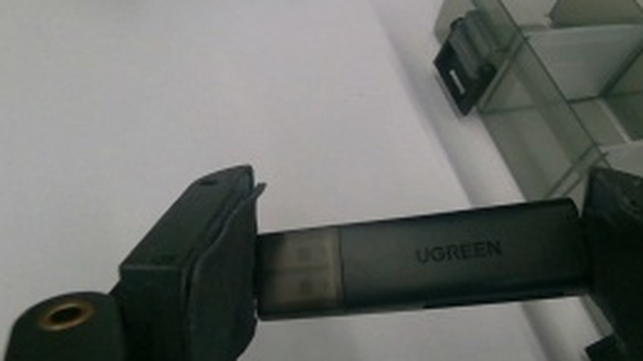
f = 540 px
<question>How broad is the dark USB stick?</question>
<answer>14 millimeters</answer>
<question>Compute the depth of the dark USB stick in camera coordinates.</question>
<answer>86 millimeters</answer>
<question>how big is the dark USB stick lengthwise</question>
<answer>52 millimeters</answer>
